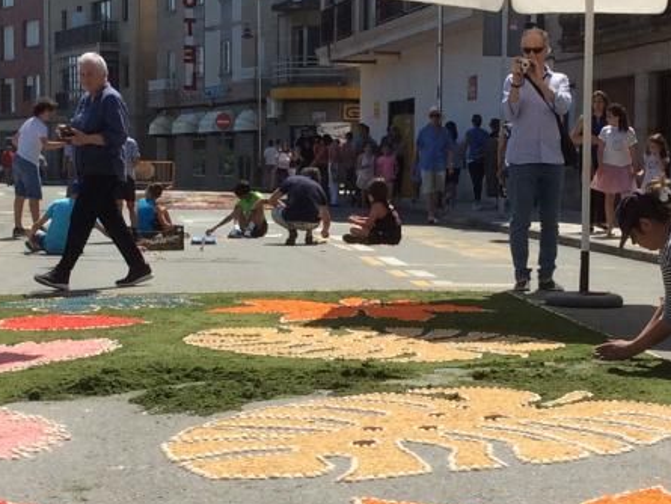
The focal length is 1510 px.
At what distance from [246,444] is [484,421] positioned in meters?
0.99

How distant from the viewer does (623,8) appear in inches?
501

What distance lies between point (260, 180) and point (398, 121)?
17414mm

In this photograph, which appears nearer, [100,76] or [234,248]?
[100,76]

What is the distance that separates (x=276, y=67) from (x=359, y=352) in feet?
185

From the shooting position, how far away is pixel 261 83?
6360cm

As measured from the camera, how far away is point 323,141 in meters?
39.1

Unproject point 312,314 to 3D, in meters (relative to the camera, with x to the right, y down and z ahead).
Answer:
(-0.15, 0.41, 9.94)

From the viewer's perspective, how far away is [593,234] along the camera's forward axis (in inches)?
809

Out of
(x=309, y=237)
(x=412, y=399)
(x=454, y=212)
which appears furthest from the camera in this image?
(x=454, y=212)

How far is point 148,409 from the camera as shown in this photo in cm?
630

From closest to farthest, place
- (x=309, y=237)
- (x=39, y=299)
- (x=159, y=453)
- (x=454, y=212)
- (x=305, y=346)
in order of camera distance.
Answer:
(x=159, y=453) → (x=305, y=346) → (x=39, y=299) → (x=309, y=237) → (x=454, y=212)

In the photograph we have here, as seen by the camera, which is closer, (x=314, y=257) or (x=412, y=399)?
(x=412, y=399)

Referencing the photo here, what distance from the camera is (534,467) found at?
512 centimetres

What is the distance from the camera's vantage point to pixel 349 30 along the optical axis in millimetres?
49536

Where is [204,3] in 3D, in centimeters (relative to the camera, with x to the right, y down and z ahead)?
(-591, -1123, 6969)

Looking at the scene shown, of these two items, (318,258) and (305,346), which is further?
(318,258)

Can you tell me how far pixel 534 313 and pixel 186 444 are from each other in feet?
15.8

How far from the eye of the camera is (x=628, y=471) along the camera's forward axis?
5037 mm

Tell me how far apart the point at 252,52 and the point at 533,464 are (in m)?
61.5

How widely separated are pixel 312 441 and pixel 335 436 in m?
0.11

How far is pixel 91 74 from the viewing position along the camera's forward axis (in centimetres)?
1212

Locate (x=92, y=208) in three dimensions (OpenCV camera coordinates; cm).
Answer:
(-189, -33, 1196)
